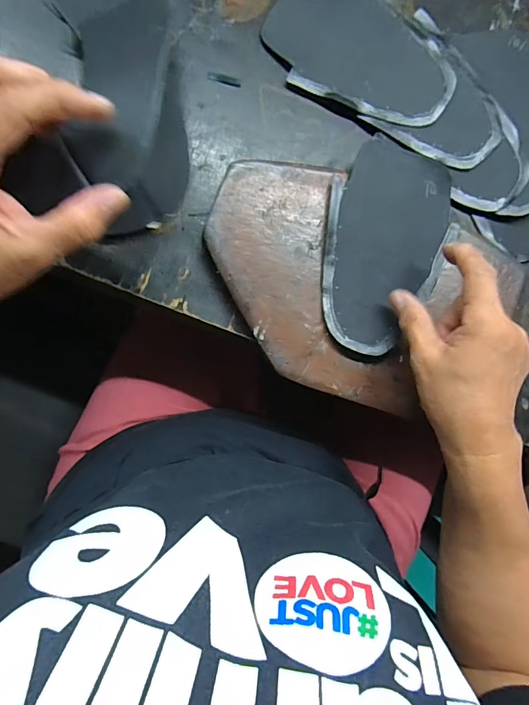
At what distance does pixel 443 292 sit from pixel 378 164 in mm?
118

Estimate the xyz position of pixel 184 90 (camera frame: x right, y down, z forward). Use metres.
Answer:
(-0.065, -0.215, 0.341)

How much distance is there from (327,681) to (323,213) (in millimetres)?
302

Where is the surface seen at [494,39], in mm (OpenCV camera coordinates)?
(211, -288, 378)

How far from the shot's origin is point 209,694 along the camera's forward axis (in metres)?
0.174

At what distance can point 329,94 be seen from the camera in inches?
13.91

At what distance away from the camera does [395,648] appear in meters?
0.203

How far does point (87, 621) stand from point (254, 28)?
42.7 centimetres

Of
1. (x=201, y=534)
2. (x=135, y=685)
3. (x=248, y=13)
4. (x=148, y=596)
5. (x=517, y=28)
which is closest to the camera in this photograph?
(x=135, y=685)

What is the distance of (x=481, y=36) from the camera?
377mm

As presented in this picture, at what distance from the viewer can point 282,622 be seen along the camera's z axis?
208mm

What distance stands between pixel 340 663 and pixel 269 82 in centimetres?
40.6

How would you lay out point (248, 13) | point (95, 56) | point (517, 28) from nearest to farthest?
point (95, 56), point (248, 13), point (517, 28)

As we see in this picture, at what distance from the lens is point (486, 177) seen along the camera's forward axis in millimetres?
367

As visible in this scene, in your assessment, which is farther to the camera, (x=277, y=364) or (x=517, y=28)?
(x=517, y=28)

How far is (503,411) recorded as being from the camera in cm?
27.0

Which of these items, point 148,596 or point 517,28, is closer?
point 148,596

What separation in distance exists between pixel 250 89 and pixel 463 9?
219 mm

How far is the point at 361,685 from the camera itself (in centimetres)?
18.7

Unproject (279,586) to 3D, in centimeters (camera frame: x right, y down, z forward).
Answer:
(0.9, 12.8, 22.9)

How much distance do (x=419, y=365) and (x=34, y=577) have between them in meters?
0.254

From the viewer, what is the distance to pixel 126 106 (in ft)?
0.777

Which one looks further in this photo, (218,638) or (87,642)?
(218,638)
